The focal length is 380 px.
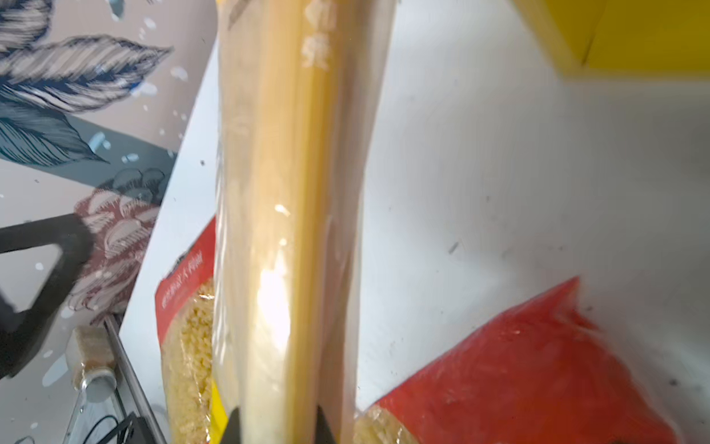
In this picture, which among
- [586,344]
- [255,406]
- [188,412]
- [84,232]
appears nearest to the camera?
[255,406]

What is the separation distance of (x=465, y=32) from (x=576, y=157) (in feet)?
0.351

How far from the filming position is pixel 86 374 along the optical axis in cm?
46.1

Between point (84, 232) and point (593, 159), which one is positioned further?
point (593, 159)

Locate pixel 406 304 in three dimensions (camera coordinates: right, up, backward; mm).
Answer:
(29, -48, -254)

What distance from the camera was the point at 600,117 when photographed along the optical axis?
213mm

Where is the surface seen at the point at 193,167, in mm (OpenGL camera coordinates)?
(-217, 68, -479)

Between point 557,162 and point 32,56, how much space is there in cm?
57.5

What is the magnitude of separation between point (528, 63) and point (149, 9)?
51.3 centimetres

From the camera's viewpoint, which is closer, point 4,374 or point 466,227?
point 4,374

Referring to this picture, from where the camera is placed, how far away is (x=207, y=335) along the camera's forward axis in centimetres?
30.6

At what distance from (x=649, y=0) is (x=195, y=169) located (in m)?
0.439

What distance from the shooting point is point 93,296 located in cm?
54.8

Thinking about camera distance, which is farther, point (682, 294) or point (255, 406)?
point (682, 294)

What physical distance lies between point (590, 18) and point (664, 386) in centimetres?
15.1

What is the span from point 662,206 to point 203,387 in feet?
0.971

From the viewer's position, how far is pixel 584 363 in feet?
0.558

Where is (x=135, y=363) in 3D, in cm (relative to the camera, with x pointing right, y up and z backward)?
(-29.3, -17.7, -47.2)

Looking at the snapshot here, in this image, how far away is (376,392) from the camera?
25.4 cm

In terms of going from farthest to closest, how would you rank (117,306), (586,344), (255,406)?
(117,306) → (586,344) → (255,406)

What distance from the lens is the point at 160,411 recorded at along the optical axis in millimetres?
406

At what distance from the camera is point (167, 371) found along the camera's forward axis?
0.320 meters

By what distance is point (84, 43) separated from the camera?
0.452 meters
